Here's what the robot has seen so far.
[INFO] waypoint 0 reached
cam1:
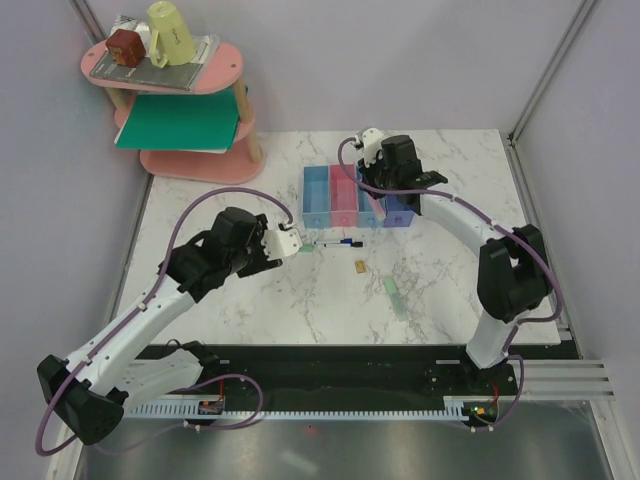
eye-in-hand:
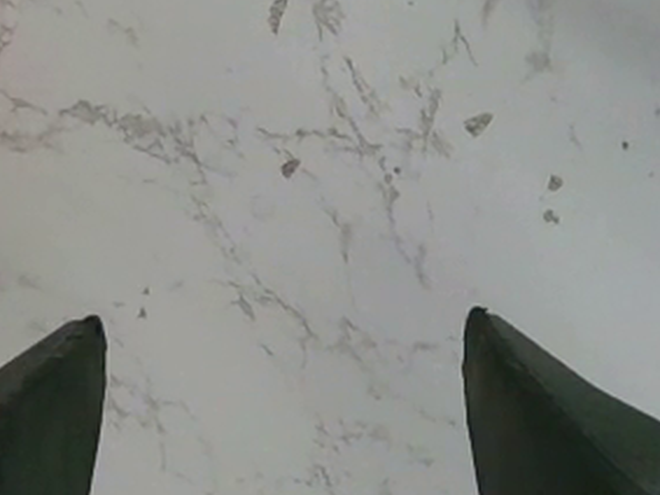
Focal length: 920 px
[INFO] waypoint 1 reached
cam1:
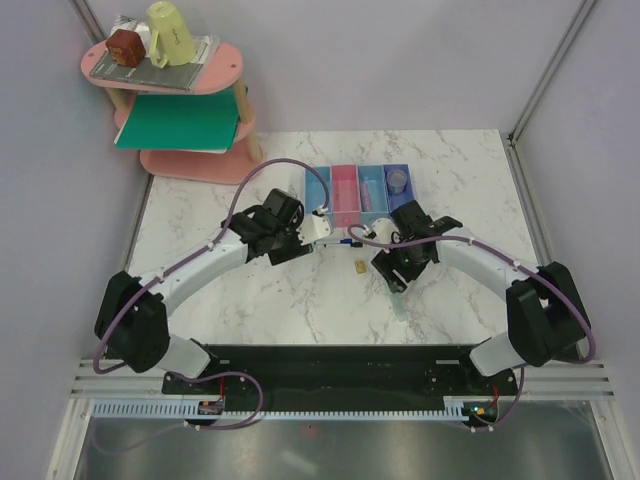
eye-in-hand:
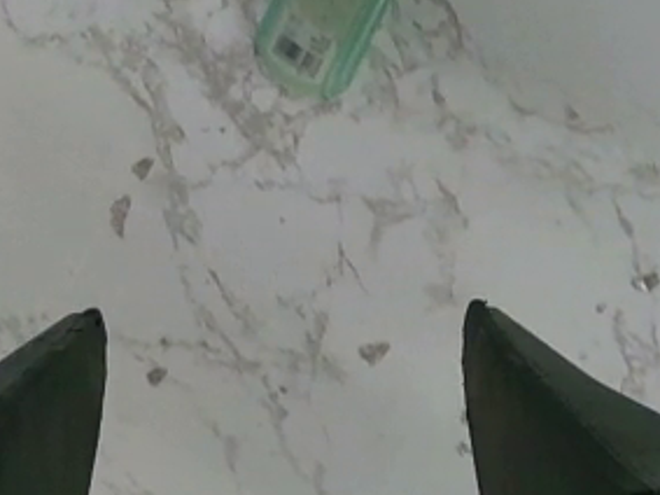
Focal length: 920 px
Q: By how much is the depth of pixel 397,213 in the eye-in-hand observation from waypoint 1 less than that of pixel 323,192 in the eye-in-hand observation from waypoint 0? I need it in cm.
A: 11.5 centimetres
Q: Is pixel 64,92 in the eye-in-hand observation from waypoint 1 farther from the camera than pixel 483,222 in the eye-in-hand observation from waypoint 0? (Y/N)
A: N
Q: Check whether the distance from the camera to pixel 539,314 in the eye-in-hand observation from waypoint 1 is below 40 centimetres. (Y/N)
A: Y
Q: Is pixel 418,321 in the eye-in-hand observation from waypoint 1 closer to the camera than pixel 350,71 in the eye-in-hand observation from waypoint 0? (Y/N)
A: Y
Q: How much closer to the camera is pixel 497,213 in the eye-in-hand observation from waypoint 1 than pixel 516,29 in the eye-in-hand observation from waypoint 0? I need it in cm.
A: 6.2 centimetres
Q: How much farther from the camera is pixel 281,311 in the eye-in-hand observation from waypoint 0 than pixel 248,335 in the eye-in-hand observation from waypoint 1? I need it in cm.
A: 10.5 centimetres
